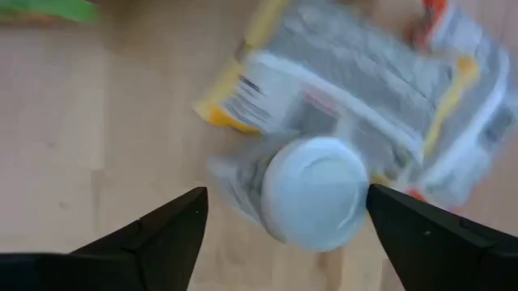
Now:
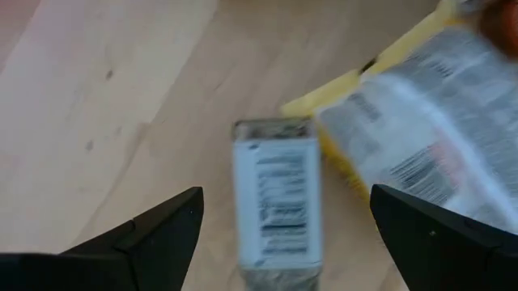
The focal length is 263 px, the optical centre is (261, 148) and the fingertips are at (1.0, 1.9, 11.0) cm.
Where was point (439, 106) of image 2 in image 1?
[298, 62]
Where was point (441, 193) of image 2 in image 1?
[327, 124]
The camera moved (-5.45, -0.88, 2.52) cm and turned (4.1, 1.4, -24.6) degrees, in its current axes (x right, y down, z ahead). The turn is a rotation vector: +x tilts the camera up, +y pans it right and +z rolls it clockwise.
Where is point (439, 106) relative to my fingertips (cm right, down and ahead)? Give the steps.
Match in image 1: (298, 62)
Lens distortion: small
With the camera's turn undone = (298, 62) rotated by (-4.1, -1.4, 24.6) degrees = (319, 103)
Parallax in x = 319 - 439 = -120 px
Pixels from centre = 319 - 261 = 58 px
Depth = (focal length × move right - pixels from centre × move ahead) / parallax = (263 × (-5.45) - 58 × 2.52) / (-120) = (-1433.35 - 146.16) / (-120) = -1579.51 / (-120) = 13.2 cm
Right of the camera ≈ 9.1 cm
Down from the camera ≈ -2.1 cm
From the fingertips = (right, down, depth) - fingertips = (9.1, -2.1, 13.2) - (1.0, 1.9, 11.0) = (8.1, -4.0, 2.2) cm
Would the fingertips close on that exact spot? no
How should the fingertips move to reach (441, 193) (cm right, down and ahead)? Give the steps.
Match in image 1: (327, 124)
Lens distortion: small
With the camera's turn undone = (327, 124) rotated by (-4.1, -1.4, 24.6) degrees = (320, 170)
Parallax in x = 320 - 441 = -121 px
Pixels from centre = 320 - 261 = 59 px
Depth = (focal length × move right - pixels from centre × move ahead) / parallax = (263 × (-5.45) - 59 × 2.52) / (-121) = (-1433.35 - 148.68) / (-121) = -1582.03 / (-121) = 13.1 cm
Right of the camera = (x - centre x) × depth / focal length = (441 - 261) × 13.1 / 263 = 9.0 cm
Down from the camera = (y - centre y) × depth / focal length = (193 - 148) × 13.1 / 263 = 2.2 cm
From the fingertips = (right, down, depth) - fingertips = (9.0, 2.2, 13.1) - (1.0, 1.9, 11.0) = (8.0, 0.3, 2.1) cm
Would the fingertips close on that exact spot? no
